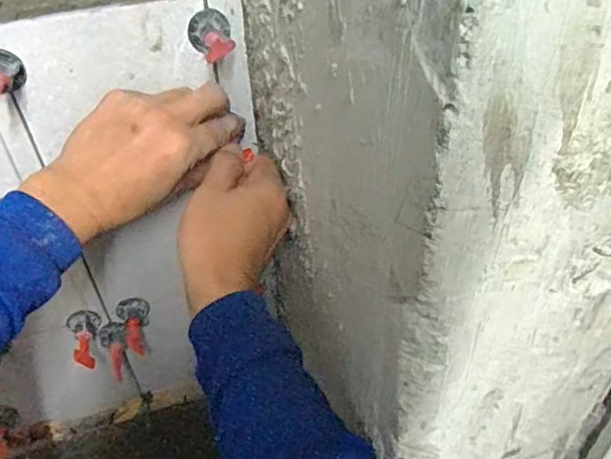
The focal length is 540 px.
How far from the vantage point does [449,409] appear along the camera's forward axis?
26.5 cm

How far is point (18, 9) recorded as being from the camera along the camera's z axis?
0.377m

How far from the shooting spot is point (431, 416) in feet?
0.867

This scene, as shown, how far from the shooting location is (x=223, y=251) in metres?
0.353

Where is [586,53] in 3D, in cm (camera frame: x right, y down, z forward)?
(7.7, -4.8, 15.2)

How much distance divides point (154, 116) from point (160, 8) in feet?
0.272

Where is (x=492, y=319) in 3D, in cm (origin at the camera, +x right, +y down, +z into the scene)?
(7.5, 3.6, 22.4)

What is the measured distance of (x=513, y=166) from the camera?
0.171m

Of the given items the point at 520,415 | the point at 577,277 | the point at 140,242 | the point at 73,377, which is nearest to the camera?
the point at 577,277

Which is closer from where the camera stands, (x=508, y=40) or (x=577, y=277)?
(x=508, y=40)

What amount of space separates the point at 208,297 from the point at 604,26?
0.257 m

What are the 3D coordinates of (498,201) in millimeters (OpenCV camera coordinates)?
(63, -9, 180)

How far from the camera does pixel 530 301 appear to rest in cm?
22.3

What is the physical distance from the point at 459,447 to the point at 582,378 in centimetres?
7.3

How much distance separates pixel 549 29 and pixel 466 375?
6.17 inches

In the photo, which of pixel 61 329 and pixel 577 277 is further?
pixel 61 329

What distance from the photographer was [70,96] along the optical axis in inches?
15.91

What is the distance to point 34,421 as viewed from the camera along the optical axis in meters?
0.629

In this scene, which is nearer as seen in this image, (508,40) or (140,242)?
(508,40)

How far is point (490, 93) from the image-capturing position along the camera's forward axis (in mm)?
151

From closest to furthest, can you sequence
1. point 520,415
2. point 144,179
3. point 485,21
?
point 485,21 → point 520,415 → point 144,179

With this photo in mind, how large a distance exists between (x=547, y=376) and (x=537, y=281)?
81 millimetres

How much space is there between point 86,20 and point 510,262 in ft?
1.076
